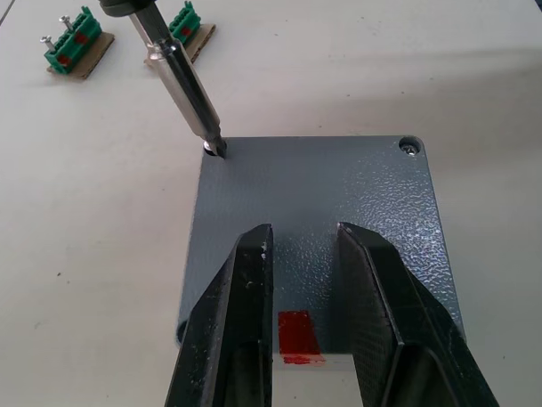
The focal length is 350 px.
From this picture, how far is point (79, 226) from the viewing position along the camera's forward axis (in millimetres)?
185

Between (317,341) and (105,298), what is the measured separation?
0.381 ft

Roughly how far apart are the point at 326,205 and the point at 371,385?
0.180 feet

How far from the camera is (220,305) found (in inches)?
2.61

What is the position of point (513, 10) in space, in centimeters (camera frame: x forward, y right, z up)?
(25.0, 17.4, 13.8)

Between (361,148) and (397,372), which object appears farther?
(361,148)

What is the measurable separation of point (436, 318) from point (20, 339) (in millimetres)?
177

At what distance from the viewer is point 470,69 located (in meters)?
0.226

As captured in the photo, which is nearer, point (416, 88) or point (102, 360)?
point (102, 360)

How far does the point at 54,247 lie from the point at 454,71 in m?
0.258

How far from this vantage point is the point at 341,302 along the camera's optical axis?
96mm

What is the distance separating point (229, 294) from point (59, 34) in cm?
29.8

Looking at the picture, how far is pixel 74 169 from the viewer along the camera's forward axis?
0.205 meters

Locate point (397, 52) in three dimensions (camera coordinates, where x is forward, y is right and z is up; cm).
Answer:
(23.8, 8.6, 10.2)

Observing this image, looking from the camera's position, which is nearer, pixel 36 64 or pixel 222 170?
pixel 222 170

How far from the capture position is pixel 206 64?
247mm

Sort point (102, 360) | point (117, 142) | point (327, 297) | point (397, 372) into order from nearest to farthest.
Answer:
point (397, 372) → point (327, 297) → point (102, 360) → point (117, 142)

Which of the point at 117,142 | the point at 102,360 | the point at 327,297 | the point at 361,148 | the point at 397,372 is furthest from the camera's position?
the point at 117,142

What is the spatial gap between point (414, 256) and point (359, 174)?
0.102ft

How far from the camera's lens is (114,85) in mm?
243

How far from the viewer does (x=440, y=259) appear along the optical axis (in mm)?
102

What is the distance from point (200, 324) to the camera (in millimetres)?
64

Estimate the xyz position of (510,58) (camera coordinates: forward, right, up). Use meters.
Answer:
(0.228, 0.157, 0.095)
